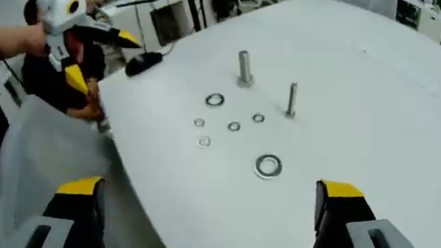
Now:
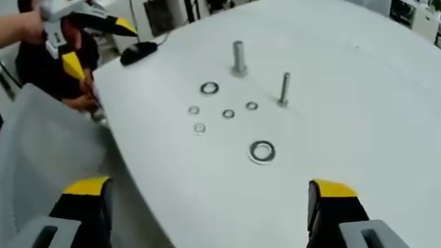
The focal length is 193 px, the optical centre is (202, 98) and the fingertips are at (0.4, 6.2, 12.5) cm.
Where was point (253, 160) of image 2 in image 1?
[258, 175]
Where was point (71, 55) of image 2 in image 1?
[73, 68]
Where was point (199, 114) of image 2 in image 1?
[204, 126]
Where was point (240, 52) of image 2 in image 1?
[246, 61]
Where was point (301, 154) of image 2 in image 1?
[309, 166]
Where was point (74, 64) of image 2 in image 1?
[77, 77]
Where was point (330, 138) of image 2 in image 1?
[337, 149]
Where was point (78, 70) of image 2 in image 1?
[80, 82]
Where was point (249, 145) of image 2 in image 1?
[255, 159]
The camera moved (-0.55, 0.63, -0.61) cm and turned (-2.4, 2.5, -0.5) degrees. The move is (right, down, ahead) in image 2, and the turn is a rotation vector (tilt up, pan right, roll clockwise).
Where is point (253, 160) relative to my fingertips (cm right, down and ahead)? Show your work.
In image 1: (258, 175)
Lens distortion: small
Corrected for the turn = (258, 175) rotated by (2.4, -2.5, 0.5) degrees = (248, 165)
Disparity in x = 248 - 253 = -5 px, too small to triangulate
Depth ≈ 23.4 cm
Right of the camera ≈ 6.6 cm
Down from the camera ≈ 8.0 cm
Offset = (right, down, depth) - fingertips = (6.6, 8.0, 23.4) - (0.4, 6.2, 12.5) = (6.2, 1.8, 10.9) cm
If I closed now, would that point be between the fingertips? no
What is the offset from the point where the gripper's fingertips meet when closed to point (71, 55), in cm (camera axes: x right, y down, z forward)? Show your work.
In image 1: (73, 68)
Lens distortion: too large to triangulate
Depth ≈ 23.2 cm
Right of the camera ≈ -19.4 cm
Down from the camera ≈ -6.4 cm
Offset = (right, down, depth) - fingertips = (-19.4, -6.4, 23.2) - (0.4, 6.2, 12.5) = (-19.8, -12.6, 10.7) cm
If I closed now, would that point be between the fingertips? no
